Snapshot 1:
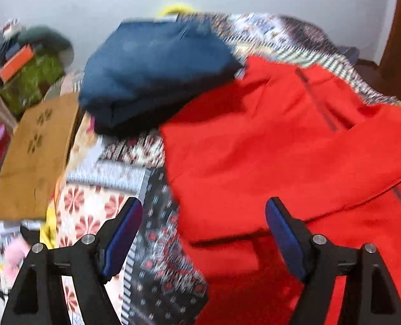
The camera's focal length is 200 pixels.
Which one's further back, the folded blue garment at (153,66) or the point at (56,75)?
the point at (56,75)
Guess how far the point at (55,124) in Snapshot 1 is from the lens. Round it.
about 0.52m
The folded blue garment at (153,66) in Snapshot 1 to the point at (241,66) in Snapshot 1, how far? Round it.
about 0.12m
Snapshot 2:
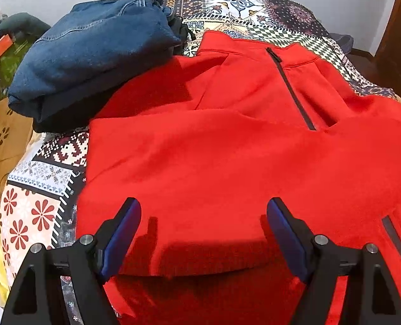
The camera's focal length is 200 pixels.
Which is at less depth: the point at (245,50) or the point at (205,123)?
the point at (205,123)
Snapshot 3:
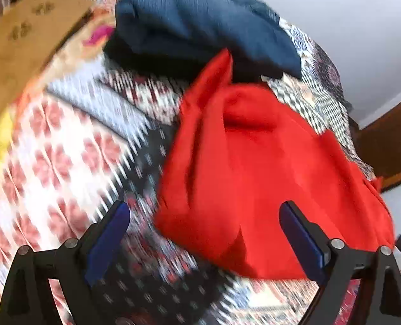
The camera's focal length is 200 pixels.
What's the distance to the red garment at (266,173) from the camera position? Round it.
about 0.20m
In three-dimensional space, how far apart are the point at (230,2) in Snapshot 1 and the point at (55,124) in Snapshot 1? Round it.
about 1.27m
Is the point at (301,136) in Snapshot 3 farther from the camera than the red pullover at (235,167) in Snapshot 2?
yes
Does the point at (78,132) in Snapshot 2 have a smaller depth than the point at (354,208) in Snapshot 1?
no
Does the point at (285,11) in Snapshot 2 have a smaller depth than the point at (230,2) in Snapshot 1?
yes
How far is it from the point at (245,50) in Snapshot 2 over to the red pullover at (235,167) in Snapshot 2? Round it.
about 0.20m
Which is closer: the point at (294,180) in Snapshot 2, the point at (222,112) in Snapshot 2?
the point at (294,180) in Snapshot 2
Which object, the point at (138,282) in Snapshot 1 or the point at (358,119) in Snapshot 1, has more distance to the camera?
the point at (358,119) in Snapshot 1
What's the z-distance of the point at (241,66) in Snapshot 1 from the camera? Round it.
about 0.23m
